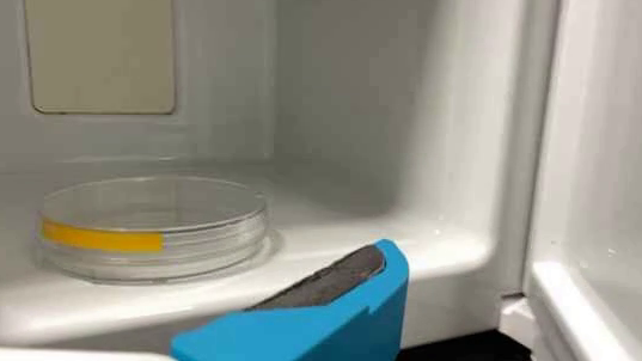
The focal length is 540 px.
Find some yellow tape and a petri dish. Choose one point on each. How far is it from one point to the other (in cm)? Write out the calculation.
Yellow tape: at (71, 236), depth ~ 18.7 cm
Petri dish: at (170, 239), depth ~ 18.5 cm
Difference in the image plane ~ 3.5 cm
Depth difference = 18.7 - 18.5 = 0.2 cm
Distance = sqrt(difference in the image plane**2 + depth difference**2) = sqrt(3.5**2 + 0.2**2) = 3.5 cm
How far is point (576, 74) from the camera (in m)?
0.188
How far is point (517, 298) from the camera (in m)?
0.227
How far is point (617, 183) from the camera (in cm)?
17.7
